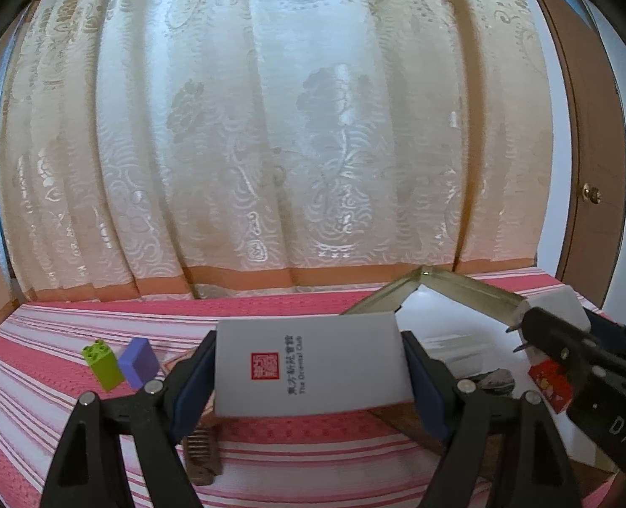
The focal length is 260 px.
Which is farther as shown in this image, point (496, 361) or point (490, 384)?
point (496, 361)

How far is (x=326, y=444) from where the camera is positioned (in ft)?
0.48

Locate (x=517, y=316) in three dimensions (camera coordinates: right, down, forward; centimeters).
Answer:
(11.3, 3.3, 10.6)

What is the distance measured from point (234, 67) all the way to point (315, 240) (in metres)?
0.25

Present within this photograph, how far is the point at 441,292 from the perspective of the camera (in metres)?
0.31

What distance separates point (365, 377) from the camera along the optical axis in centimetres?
8.8

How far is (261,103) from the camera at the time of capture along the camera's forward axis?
0.27 m

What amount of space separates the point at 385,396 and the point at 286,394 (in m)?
0.04

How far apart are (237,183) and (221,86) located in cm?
12.4

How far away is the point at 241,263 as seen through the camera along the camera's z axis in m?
0.34

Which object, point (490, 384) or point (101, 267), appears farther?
point (101, 267)

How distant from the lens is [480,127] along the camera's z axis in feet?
0.94

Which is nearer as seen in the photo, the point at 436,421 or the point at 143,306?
the point at 436,421

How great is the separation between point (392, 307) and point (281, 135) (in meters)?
0.25

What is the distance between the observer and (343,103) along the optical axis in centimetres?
27.2

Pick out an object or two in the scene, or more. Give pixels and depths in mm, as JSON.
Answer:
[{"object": "cream patterned curtain", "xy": [275, 148], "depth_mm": 309}, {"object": "pink-and-white striped cloth", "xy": [296, 467], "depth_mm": 129}]

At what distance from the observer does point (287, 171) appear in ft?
1.04

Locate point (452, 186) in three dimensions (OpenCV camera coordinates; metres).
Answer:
(0.203, -0.101, 0.329)
